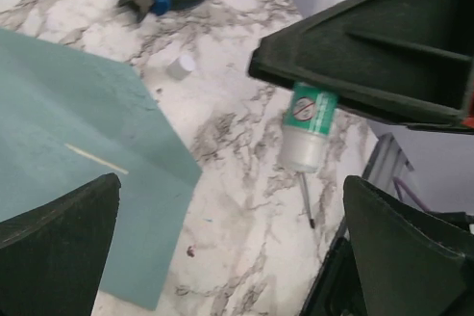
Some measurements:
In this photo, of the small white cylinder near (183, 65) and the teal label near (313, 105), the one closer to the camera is the teal label.
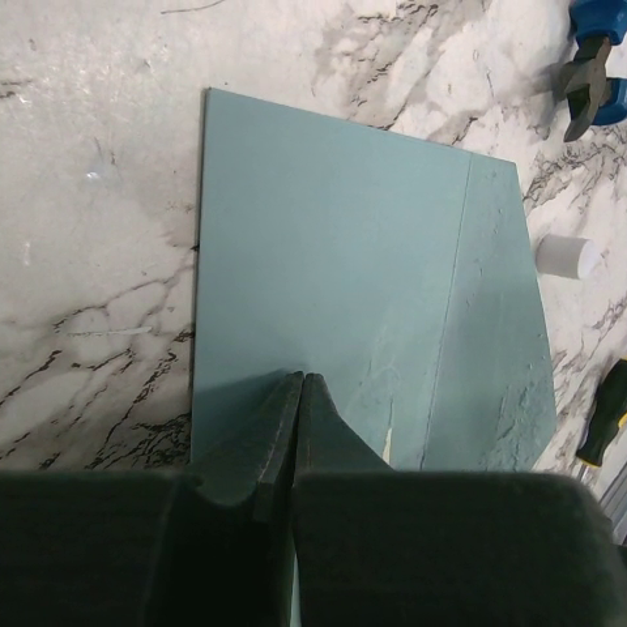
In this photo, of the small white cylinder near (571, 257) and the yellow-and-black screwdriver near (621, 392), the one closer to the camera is the small white cylinder.
